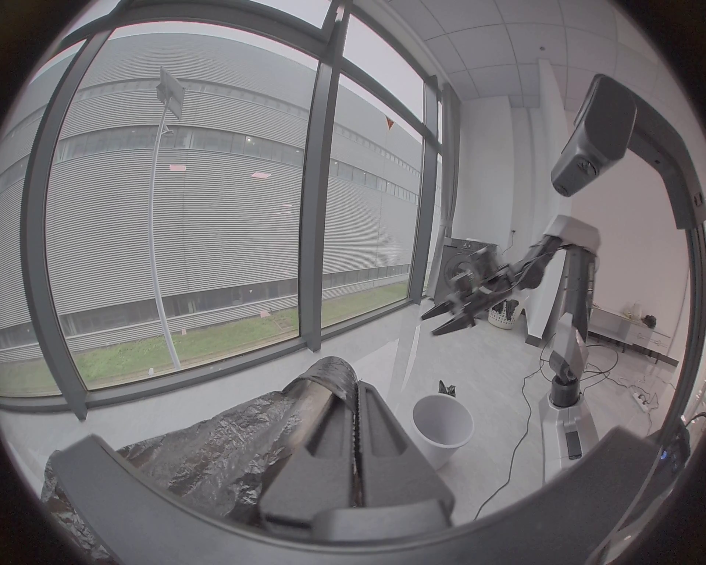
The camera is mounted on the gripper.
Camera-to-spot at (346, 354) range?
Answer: About 122cm from the camera.
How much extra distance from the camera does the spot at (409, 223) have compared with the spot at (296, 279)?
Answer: 74cm, approximately.
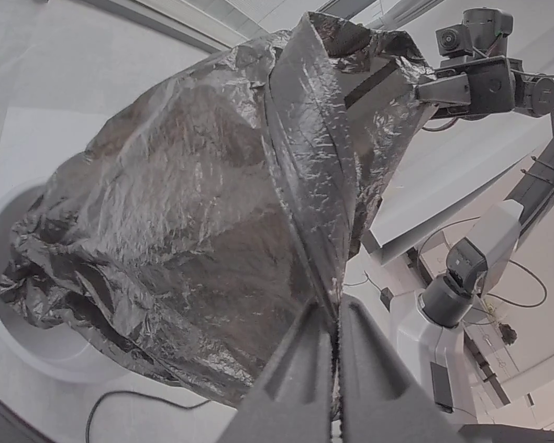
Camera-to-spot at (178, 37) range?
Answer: About 105cm from the camera.
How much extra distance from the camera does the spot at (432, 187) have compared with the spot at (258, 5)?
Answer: 30cm, approximately.
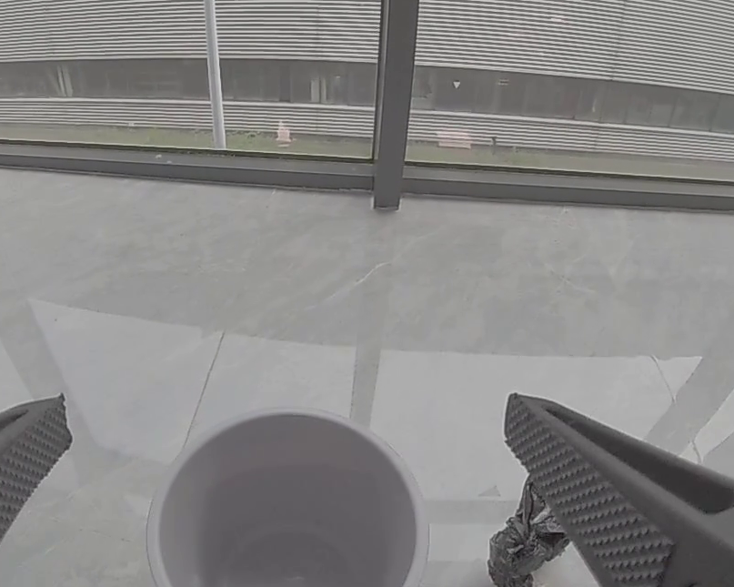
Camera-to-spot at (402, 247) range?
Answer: About 107cm from the camera.
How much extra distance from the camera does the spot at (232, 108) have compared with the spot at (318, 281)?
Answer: 21cm, approximately.
